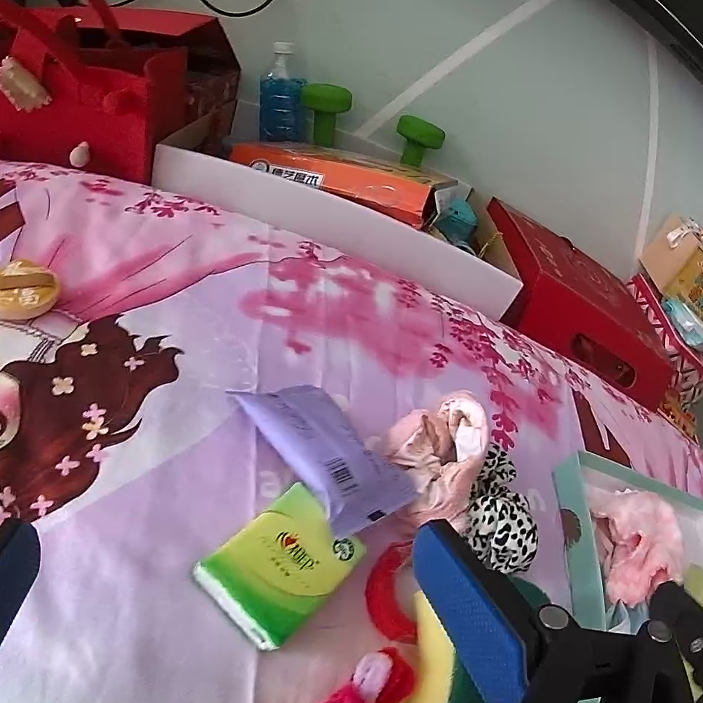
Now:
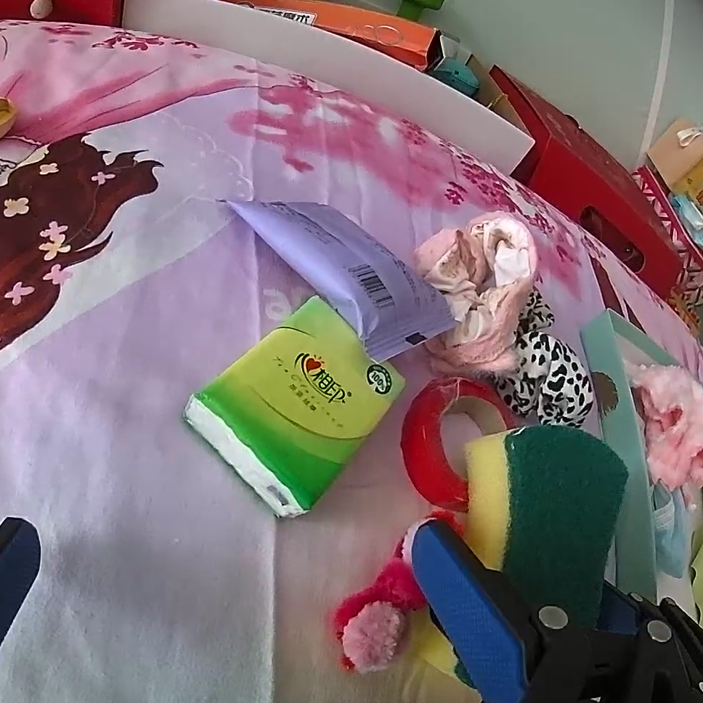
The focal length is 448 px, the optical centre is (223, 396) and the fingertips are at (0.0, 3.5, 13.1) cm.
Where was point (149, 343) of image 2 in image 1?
[167, 516]
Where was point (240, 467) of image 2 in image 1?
[232, 614]
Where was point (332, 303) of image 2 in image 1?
[310, 489]
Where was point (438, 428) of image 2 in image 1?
[392, 582]
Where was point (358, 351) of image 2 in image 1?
[326, 530]
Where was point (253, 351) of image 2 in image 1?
[244, 531]
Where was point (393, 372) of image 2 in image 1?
[356, 542]
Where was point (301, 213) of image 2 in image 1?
[292, 407]
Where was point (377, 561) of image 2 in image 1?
[337, 682]
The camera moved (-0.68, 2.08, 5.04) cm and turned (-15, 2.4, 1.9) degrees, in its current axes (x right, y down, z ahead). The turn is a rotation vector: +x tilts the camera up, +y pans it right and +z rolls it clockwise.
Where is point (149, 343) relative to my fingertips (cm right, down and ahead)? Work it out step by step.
Match in image 1: (167, 516)
Lens distortion: too large to triangulate
Estimated depth ≈ 15.2 cm
Right of the camera = (x - centre x) · depth / focal length = (149 - 223) · 15.2 / 448 = -2.5 cm
Down from the camera = (y - centre y) · depth / focal length = (343 - 396) · 15.2 / 448 = -1.8 cm
Offset = (right, down, depth) - fingertips = (-2.5, -1.8, 15.2) - (0.0, 3.5, 13.1) = (-2.5, -5.3, 2.1) cm
Between the fingers? no
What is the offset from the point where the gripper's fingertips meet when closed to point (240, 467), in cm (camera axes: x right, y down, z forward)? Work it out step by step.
Match in image 1: (232, 614)
Lens distortion: too large to triangulate
Estimated depth ≈ 13.5 cm
Right of the camera = (x - centre x) · depth / focal length = (240 - 223) · 13.5 / 448 = 0.5 cm
Down from the camera = (y - centre y) · depth / focal length = (467 - 396) · 13.5 / 448 = 2.1 cm
Offset = (right, down, depth) - fingertips = (0.5, 2.1, 13.5) - (0.0, 3.5, 13.1) = (0.5, -1.4, 0.4) cm
Between the fingers? maybe
